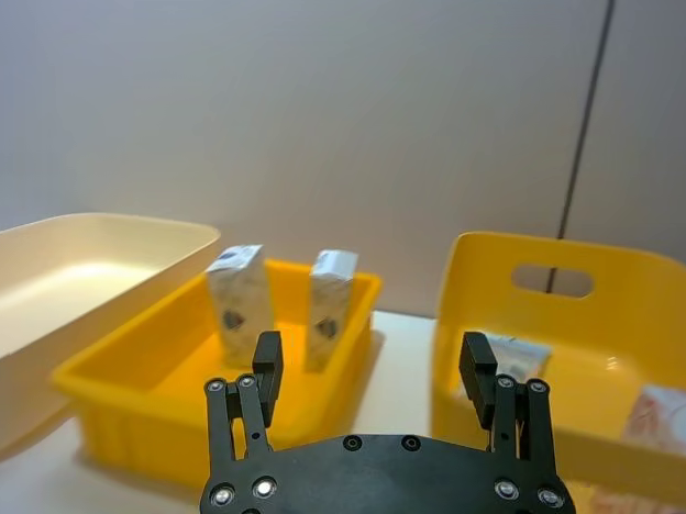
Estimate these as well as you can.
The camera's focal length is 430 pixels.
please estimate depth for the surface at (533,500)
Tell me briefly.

About 10.4 cm from the camera.

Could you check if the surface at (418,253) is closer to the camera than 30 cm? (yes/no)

No

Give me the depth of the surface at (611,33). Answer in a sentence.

I'd say 37.9 cm.

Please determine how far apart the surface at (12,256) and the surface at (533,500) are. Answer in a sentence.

I'd say 61.2 cm.

